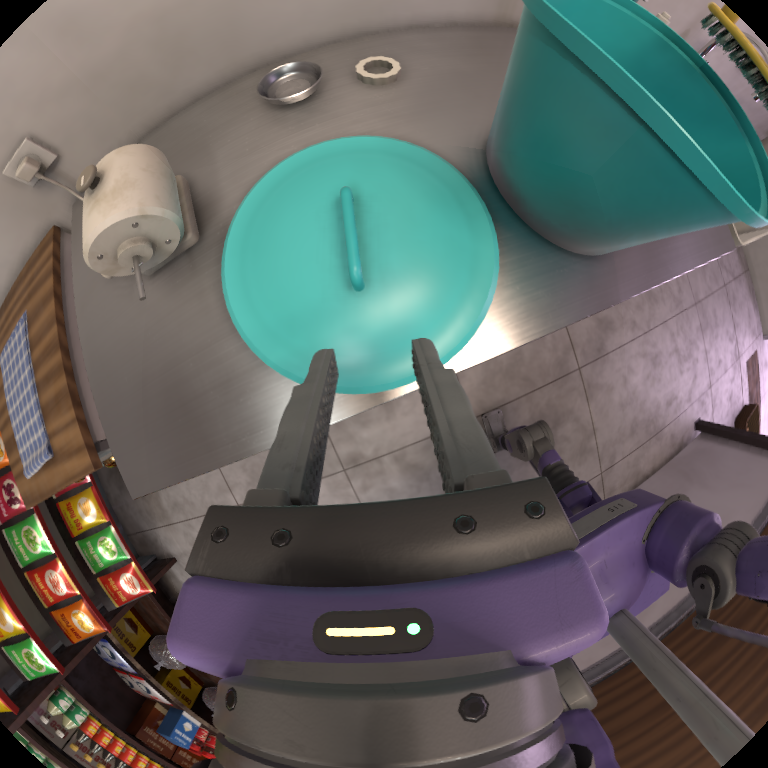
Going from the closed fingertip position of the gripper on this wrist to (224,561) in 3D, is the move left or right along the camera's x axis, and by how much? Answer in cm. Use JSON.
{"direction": "left", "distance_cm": 2.7}

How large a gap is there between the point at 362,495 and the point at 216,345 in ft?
3.435

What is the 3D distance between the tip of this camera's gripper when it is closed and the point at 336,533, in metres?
0.120

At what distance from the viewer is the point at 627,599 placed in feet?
1.034

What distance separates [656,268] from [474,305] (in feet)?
1.115

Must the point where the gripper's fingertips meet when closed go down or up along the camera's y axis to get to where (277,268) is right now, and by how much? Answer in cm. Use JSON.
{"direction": "up", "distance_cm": 10.8}

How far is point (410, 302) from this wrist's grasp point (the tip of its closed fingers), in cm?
15.1

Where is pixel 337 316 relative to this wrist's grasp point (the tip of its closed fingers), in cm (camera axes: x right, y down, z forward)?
(-4.1, -5.3, 13.3)

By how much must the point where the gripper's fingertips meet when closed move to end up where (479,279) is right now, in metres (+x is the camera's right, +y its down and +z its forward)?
(0.107, -0.097, 0.137)

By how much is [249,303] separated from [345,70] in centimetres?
40.9

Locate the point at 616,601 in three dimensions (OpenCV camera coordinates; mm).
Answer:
(389, 364, 318)

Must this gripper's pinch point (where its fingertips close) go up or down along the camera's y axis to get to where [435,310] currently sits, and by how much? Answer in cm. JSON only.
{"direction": "up", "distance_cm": 6.0}

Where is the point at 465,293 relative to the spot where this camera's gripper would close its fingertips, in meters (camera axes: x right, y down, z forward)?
(0.091, -0.080, 0.138)

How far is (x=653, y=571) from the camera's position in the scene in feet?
1.183

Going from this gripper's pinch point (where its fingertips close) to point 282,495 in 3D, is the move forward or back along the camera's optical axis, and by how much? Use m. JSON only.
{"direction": "back", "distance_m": 0.093}

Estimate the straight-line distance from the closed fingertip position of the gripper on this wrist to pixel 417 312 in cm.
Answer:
15.0

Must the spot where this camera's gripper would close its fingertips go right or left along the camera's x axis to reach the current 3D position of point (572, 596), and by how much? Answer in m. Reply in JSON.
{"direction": "right", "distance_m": 0.037}

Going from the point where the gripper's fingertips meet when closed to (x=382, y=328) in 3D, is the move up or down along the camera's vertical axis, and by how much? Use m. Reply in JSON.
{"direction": "up", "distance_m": 0.041}

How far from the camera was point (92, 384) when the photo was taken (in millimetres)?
341

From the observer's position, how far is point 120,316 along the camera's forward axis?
33.2 centimetres
